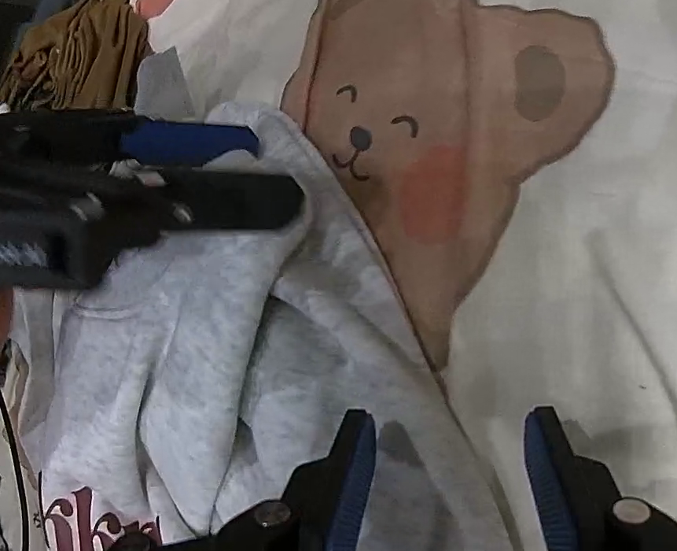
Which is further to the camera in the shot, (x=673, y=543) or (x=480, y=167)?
(x=480, y=167)

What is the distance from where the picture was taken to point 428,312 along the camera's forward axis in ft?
0.524

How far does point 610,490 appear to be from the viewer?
0.242 feet

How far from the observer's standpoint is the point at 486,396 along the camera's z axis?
0.138m

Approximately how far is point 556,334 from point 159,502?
17.0 centimetres

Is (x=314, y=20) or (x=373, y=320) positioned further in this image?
(x=314, y=20)

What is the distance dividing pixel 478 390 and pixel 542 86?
110mm

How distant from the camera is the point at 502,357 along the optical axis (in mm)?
139

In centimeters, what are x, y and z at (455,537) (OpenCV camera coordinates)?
(3.0, 7.4, 12.1)

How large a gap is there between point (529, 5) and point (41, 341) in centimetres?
38.8

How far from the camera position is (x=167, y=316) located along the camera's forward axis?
0.180 meters

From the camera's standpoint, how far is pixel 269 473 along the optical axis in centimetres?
15.8

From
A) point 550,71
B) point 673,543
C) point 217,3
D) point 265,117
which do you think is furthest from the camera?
point 217,3

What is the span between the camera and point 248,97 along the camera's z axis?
0.278 m

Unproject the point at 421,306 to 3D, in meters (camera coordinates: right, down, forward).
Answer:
(0.028, 0.011, 0.162)

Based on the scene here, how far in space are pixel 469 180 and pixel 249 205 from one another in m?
0.075

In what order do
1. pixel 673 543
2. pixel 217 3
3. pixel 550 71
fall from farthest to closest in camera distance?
pixel 217 3
pixel 550 71
pixel 673 543

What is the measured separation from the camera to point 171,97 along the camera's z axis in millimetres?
280

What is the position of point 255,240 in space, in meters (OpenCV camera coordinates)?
(-0.029, -0.012, 0.167)

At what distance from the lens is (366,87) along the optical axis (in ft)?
0.696

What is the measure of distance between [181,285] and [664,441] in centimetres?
16.9

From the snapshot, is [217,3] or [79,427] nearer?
[79,427]

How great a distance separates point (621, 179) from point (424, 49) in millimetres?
111
